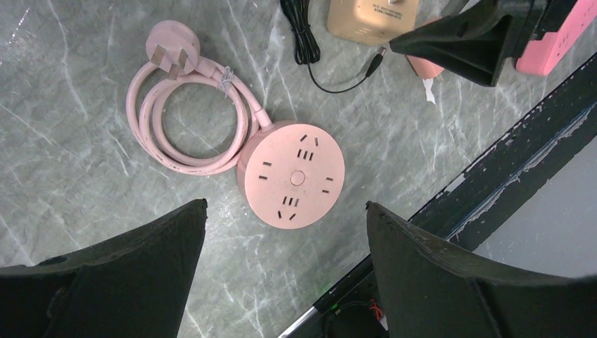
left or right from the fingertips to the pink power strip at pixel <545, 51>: right
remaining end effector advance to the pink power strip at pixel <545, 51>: 0.23 m
